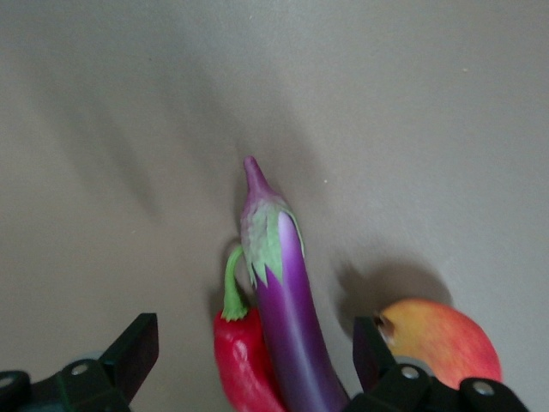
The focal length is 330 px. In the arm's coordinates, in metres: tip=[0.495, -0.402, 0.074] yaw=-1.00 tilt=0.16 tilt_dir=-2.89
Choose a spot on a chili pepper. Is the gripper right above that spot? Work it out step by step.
Chili pepper: pixel (244, 366)
Going straight down, the gripper lands at: (261, 304)
Gap right in the picture ≈ -0.013 m
Gap up in the picture ≈ -0.048 m
Picture right, in the arm's axes = (cos(yaw), sin(yaw)) = (cos(-1.00), sin(-1.00)) = (0.540, -0.841)
Picture up, in the arm's axes = (-sin(yaw), cos(yaw)) = (0.841, 0.540)
Move = gap right × picture right + gap up × picture up = -0.013 × (0.540, -0.841) + (-0.048) × (0.841, 0.540) = (-0.047, -0.015) m
New position = tip + move = (0.495, -0.402) + (-0.047, -0.015) = (0.448, -0.417) m
Length of the move = √((-0.047)² + (-0.015)²) = 0.049 m
Lined up (within 0.02 m)? 0.049 ≥ 0.02, so no
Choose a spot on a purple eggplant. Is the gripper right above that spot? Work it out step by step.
Purple eggplant: pixel (310, 384)
Going straight down, the gripper lands at: (261, 304)
Gap right in the picture ≈ 0.028 m
Gap up in the picture ≈ -0.047 m
Picture right, in the arm's axes = (cos(yaw), sin(yaw)) = (cos(-1.00), sin(-1.00)) = (0.540, -0.841)
Picture up, in the arm's axes = (-sin(yaw), cos(yaw)) = (0.841, 0.540)
Move = gap right × picture right + gap up × picture up = 0.028 × (0.540, -0.841) + (-0.047) × (0.841, 0.540) = (-0.024, -0.049) m
New position = tip + move = (0.495, -0.402) + (-0.024, -0.049) = (0.471, -0.451) m
Length of the move = √((-0.024)² + (-0.049)²) = 0.055 m
Lined up (within 0.02 m)? 0.055 ≥ 0.02, so no
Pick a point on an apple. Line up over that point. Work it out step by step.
Apple: pixel (424, 330)
Going straight down, the gripper lands at: (261, 304)
Gap right in the picture ≈ 0.098 m
Gap up in the picture ≈ -0.021 m
Picture right, in the arm's axes = (cos(yaw), sin(yaw)) = (cos(-1.00), sin(-1.00)) = (0.540, -0.841)
Picture up, in the arm's axes = (-sin(yaw), cos(yaw)) = (0.841, 0.540)
Move = gap right × picture right + gap up × picture up = 0.098 × (0.540, -0.841) + (-0.021) × (0.841, 0.540) = (0.035, -0.094) m
New position = tip + move = (0.495, -0.402) + (0.035, -0.094) = (0.530, -0.496) m
Length of the move = √(0.035² + (-0.094)²) = 0.100 m
Lined up before the move (within 0.02 m)? 0.100 ≥ 0.02, so no
